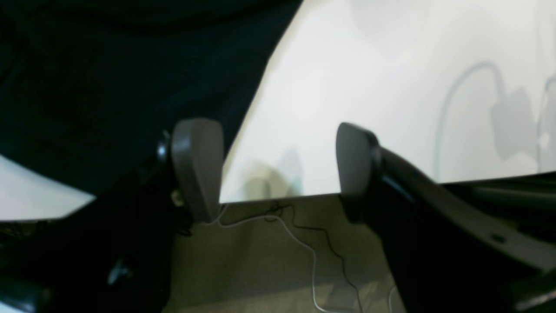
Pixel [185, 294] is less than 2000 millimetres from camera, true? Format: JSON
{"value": true}
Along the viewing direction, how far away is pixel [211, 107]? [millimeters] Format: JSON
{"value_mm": 132}
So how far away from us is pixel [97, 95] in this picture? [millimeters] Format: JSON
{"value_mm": 119}
